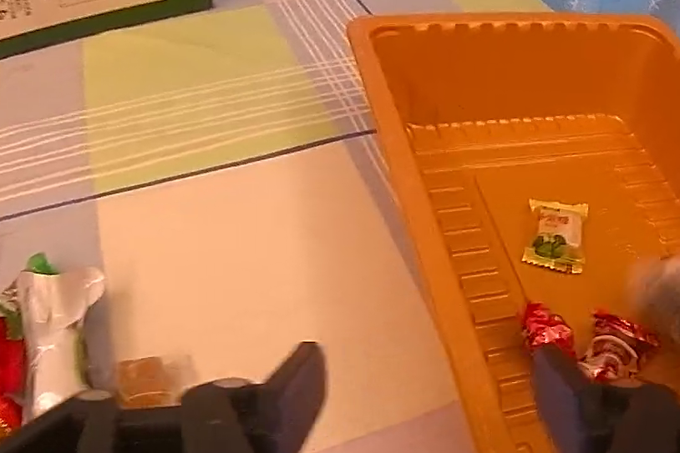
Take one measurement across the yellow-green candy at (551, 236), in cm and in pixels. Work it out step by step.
True size ≈ 2.6 cm
Edge pixels: (533, 235), (583, 239)
Size in the image = √((583 - 533)² + (239 - 235)²) = 50 px
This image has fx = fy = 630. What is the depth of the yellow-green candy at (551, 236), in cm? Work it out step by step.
Distance = focal length × true size / size in the image = 630 × 2.6 / 50 = 32.8 cm
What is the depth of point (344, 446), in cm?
23.7
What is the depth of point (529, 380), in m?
0.267
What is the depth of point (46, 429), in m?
0.077
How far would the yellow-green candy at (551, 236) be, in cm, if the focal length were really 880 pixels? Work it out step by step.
Distance = focal length × true size / size in the image = 880 × 2.6 / 50 = 45.8 cm
